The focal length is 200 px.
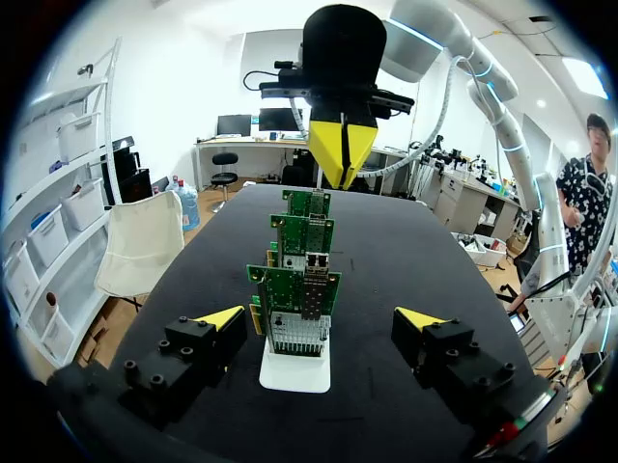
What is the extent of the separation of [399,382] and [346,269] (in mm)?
221

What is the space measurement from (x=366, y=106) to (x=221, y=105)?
3440 mm

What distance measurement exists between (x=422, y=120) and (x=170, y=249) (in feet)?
10.828

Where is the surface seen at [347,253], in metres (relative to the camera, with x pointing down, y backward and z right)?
(0.035, -0.413, 0.059)

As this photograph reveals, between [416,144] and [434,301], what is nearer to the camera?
[434,301]

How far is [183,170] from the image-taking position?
2.126m

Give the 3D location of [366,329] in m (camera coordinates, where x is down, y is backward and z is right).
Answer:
(0.131, -0.259, 0.067)

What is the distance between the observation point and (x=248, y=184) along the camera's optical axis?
717 millimetres

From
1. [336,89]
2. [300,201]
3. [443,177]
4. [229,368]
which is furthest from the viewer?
[443,177]

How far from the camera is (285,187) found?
0.703 m

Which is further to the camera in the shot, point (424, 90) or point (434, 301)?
point (424, 90)

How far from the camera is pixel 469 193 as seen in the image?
1527mm

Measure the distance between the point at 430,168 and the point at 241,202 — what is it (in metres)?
2.362

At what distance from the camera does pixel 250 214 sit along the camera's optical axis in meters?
0.513

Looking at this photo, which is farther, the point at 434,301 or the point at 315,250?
the point at 434,301

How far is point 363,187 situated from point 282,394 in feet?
8.918

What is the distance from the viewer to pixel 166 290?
263 millimetres

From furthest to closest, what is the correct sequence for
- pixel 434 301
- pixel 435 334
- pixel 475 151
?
1. pixel 475 151
2. pixel 434 301
3. pixel 435 334

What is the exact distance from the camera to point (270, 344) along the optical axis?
0.175m

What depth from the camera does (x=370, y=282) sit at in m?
0.345

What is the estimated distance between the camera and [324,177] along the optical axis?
8.076ft

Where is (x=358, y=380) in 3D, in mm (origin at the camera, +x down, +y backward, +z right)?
(171, -193, 48)

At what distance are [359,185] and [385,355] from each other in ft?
8.407
